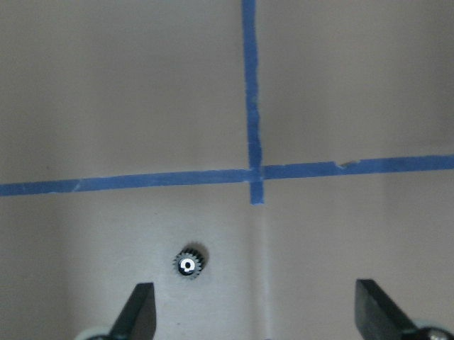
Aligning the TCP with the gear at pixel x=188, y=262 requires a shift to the left.
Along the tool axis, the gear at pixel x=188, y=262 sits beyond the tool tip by 3.3in.
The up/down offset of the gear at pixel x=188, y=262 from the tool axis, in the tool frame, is 0.8in down.
